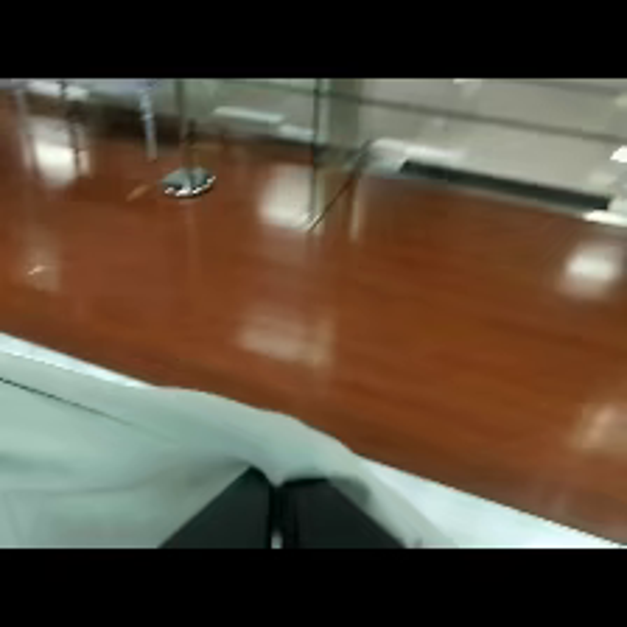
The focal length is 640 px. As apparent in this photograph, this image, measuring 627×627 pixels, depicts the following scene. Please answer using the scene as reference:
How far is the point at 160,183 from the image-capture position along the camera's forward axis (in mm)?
1413

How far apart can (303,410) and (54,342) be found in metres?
0.429

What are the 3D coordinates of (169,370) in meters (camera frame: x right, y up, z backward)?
(-0.160, -0.035, -0.997)

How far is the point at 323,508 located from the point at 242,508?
0.063ft

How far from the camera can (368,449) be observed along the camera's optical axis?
2.890 ft

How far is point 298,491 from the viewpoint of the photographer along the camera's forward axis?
16.5cm

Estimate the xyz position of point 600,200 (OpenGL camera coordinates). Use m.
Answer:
(0.671, 0.304, -1.318)

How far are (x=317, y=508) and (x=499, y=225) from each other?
123.1cm

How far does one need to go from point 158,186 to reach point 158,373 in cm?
57.8

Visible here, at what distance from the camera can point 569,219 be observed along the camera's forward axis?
1277 millimetres

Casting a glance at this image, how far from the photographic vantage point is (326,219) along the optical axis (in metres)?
1.297

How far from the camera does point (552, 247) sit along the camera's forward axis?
1.210 meters

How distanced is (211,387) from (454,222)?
634 millimetres

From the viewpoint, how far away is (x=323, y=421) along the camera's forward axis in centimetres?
91.8

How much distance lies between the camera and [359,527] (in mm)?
140

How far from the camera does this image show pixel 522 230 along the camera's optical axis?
1.252 meters

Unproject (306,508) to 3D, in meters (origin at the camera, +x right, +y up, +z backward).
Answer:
(0.008, -0.038, -0.153)
